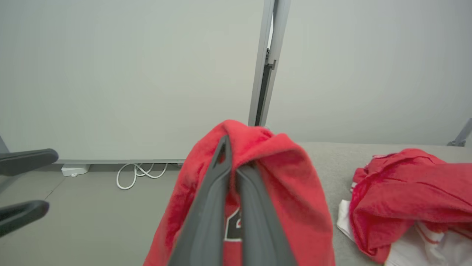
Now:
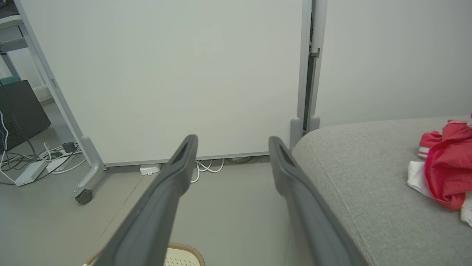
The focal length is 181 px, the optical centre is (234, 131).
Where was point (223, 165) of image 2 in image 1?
[165, 171]
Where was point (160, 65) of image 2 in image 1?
[94, 48]
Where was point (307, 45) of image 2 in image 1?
[264, 54]
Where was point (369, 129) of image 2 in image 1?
[310, 152]
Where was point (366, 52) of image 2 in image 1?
[318, 71]
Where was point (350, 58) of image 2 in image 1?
[303, 75]
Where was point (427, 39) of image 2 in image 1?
[372, 68]
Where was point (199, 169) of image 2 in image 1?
[136, 173]
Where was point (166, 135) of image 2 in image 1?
[97, 132]
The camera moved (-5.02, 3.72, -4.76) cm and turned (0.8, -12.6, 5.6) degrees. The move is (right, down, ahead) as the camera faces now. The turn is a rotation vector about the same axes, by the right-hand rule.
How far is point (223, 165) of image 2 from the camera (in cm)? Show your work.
Same point in image 1: (165, 171)
Lens distortion: small
With the camera's turn undone = (165, 171) rotated by (-0.8, 12.6, -5.6) degrees = (212, 176)
Shift in x = 212 − 223 = -11 px
Pixels from centre = 212 − 234 = -22 px
Depth = (focal length × move right − pixels from centre × move ahead) ÷ shift = (181 × (-5.02) − (-22) × (-4.76)) ÷ (-11) = (-908.62 − 104.72) ÷ (-11) = -1013.34 ÷ (-11) = 92.1 cm
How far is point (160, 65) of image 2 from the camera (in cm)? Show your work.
Same point in image 1: (94, 48)
Lens distortion: too large to triangulate
Depth by eye ≈ 66.7 cm
